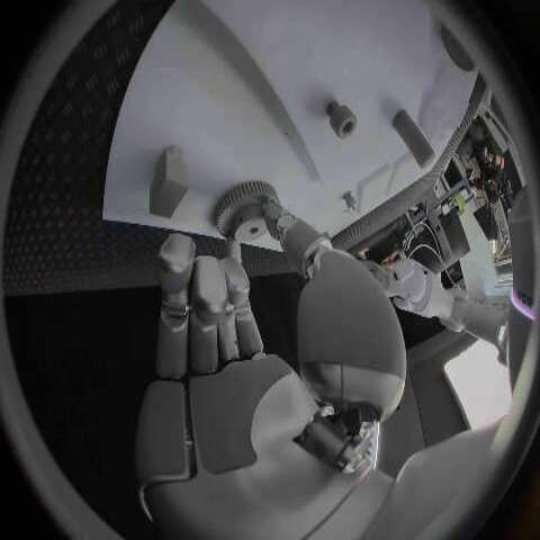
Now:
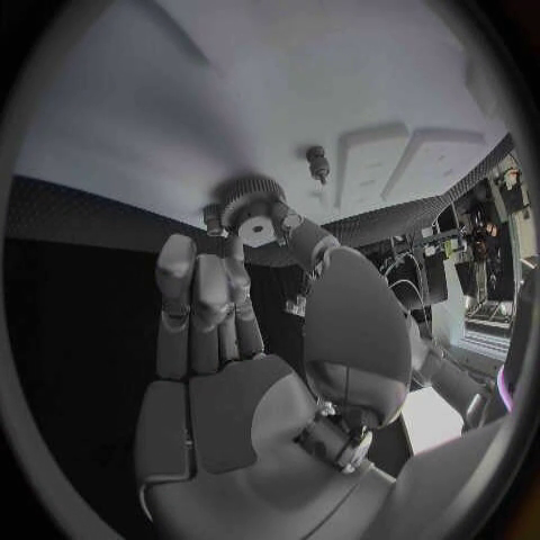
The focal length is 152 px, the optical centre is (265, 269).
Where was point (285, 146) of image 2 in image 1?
[333, 199]
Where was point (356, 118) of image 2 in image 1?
[363, 177]
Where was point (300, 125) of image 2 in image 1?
[341, 189]
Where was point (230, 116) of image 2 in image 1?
[315, 196]
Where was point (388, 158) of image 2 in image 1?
[382, 182]
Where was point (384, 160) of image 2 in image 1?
[380, 184]
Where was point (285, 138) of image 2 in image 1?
[334, 196]
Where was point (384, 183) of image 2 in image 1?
[383, 191]
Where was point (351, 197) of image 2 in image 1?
[365, 205]
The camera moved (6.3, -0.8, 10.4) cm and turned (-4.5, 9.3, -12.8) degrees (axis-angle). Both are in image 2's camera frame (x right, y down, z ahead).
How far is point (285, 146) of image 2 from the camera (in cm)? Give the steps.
Same point in image 1: (333, 199)
Lens distortion: too large to triangulate
Depth by eye ≈ 8.5 cm
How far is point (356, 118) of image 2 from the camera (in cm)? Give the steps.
Same point in image 1: (363, 177)
Lens distortion: too large to triangulate
Depth by eye ≈ 6.3 cm
